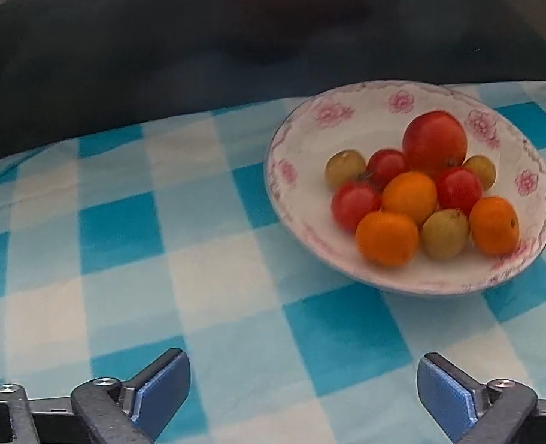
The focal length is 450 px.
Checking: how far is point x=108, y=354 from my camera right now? ~0.223m
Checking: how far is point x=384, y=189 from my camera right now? ~0.254m
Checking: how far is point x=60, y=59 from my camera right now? ~0.284m
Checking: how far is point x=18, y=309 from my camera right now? ~0.240m
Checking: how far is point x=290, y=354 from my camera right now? ~0.222m
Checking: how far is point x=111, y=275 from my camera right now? ~0.256m
